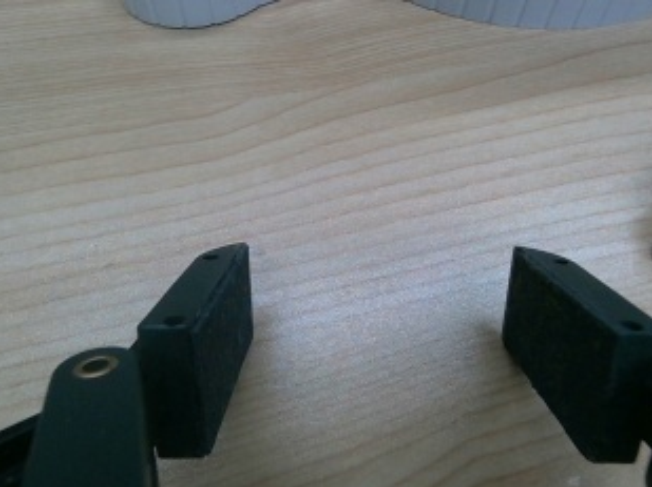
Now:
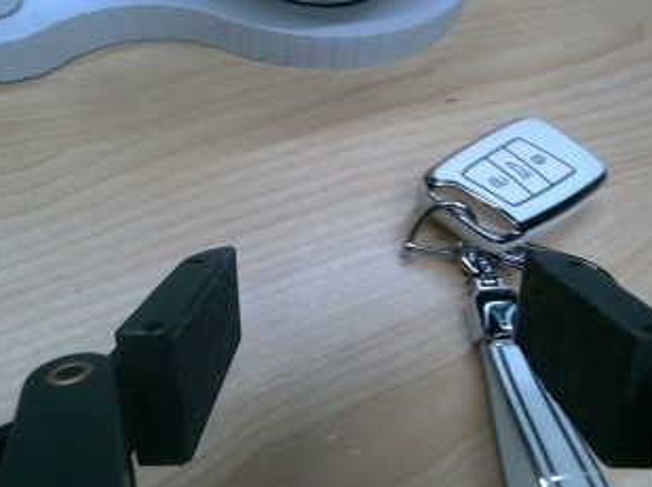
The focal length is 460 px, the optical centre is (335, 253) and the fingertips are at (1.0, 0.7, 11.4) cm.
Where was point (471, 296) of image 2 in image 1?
out of view
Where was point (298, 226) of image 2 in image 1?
[515, 207]
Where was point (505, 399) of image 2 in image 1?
out of view
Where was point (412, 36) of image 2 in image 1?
out of view
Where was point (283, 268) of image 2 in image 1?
[500, 256]
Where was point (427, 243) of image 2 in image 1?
out of view
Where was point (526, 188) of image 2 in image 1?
out of view
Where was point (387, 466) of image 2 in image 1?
out of view
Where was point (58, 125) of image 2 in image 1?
[242, 73]
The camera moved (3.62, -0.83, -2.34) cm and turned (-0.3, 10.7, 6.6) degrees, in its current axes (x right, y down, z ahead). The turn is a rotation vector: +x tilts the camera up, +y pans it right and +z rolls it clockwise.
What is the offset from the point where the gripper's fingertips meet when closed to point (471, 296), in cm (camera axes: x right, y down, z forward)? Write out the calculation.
Match in image 1: out of view, so can't triangulate
Estimated depth ≈ 14.6 cm
Right of the camera = (x - centre x) × depth / focal length = (471 - 335) × 14.6 / 460 = 4.3 cm
Down from the camera = (y - centre y) × depth / focal length = (296 - 253) × 14.6 / 460 = 1.4 cm
From the fingertips = (right, down, depth) - fingertips = (4.3, 1.4, 14.6) - (1.0, 0.7, 11.4) = (3.3, 0.7, 3.2) cm
Would closing now pinch that exact spot? no
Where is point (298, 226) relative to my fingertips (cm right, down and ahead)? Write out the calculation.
Match in image 1: (515, 207)
Lens distortion: small
Corrected for the turn = (515, 207) rotated by (0.3, -10.7, -6.6) degrees = (416, 192)
Disparity in x = 416 - 298 = 118 px
Pixels from centre = 416 - 335 = 81 px
Depth = (focal length × move right - pixels from centre × move ahead) / disparity = (460 × 3.62 - 81 × (-2.34)) / 118 = (1665.2 - (-189.54)) / 118 = 1854.74 / 118 = 15.7 cm
Right of the camera = (x - centre x) × depth / focal length = (298 - 335) × 15.7 / 460 = -1.3 cm
Down from the camera = (y - centre y) × depth / focal length = (226 - 253) × 15.7 / 460 = -0.9 cm
From the fingertips = (right, down, depth) - fingertips = (-1.3, -0.9, 15.7) - (1.0, 0.7, 11.4) = (-2.3, -1.6, 4.3) cm
Would closing now pinch that exact spot? no
